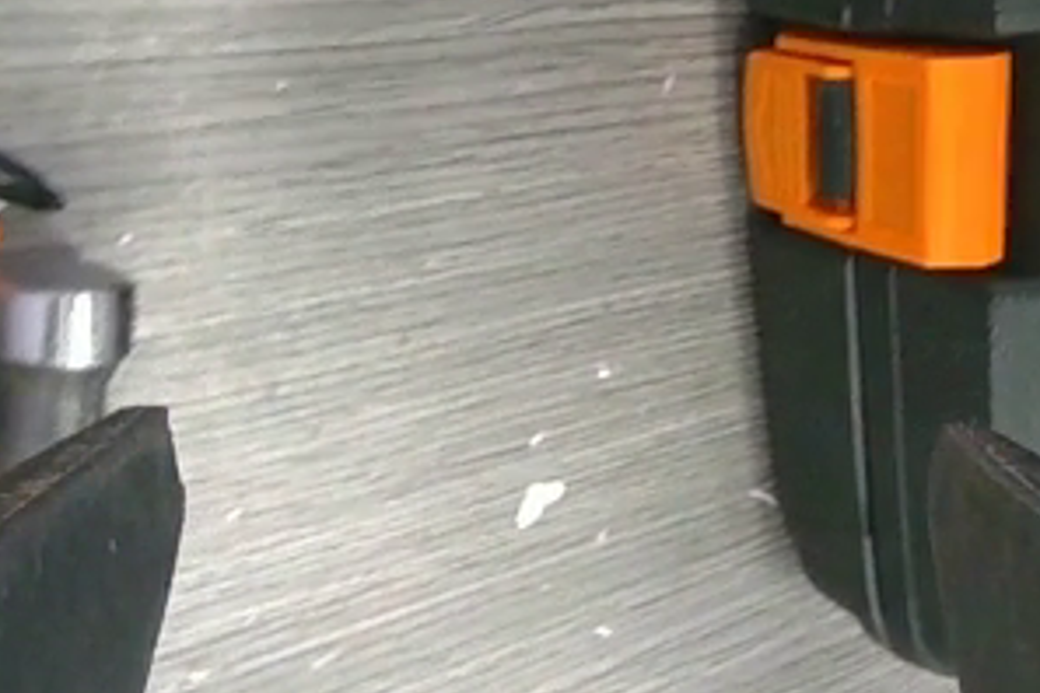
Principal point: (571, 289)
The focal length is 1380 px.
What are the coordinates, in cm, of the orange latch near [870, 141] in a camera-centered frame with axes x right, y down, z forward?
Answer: (5.2, -2.6, 23.8)
